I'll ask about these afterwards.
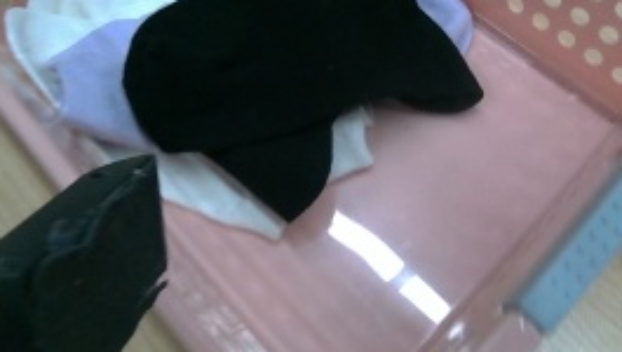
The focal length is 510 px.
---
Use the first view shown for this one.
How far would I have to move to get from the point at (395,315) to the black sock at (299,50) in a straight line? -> About 12.4 centimeters
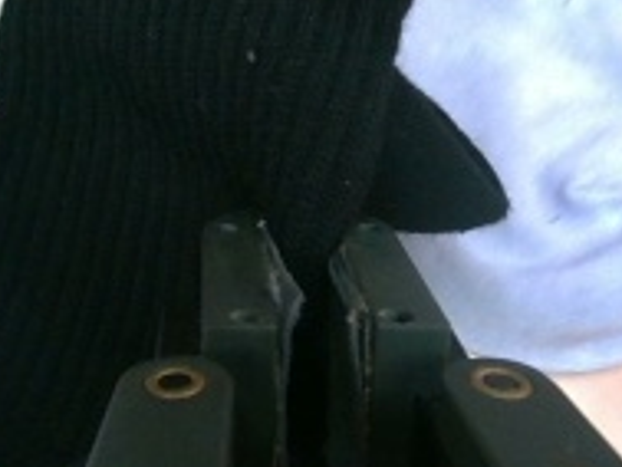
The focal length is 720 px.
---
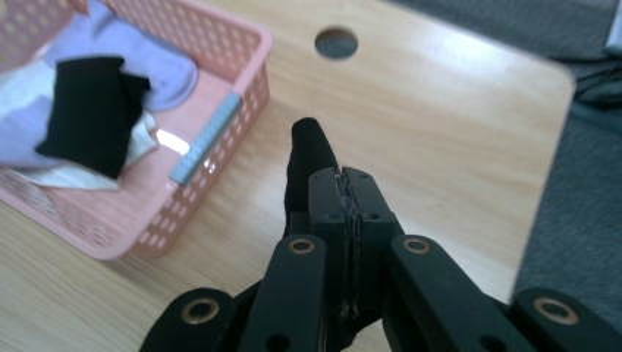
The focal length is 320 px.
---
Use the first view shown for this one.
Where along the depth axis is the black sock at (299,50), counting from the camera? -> About 23.4 centimeters
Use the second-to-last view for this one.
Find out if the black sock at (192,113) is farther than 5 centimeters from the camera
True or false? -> True
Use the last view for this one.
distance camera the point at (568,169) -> About 98.3 centimeters
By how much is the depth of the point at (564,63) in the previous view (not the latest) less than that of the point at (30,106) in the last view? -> 19.0 centimeters
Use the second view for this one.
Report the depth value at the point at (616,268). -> About 13.3 centimeters
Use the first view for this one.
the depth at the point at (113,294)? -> About 7.5 centimeters
